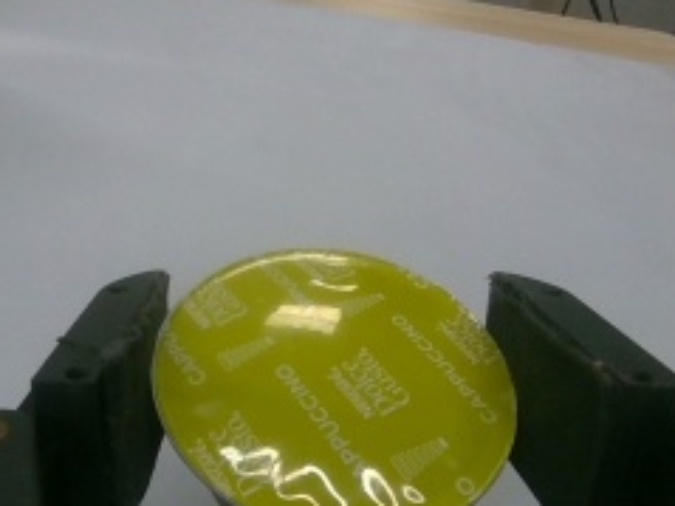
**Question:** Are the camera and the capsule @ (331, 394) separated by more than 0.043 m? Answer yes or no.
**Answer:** Yes.

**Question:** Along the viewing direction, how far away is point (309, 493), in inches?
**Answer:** 3 in.

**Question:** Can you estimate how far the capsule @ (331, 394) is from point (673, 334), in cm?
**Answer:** 14 cm.

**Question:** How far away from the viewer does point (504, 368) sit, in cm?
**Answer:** 9 cm.

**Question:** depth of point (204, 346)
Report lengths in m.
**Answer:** 0.09 m.

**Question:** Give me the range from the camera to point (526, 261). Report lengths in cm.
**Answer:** 20 cm.

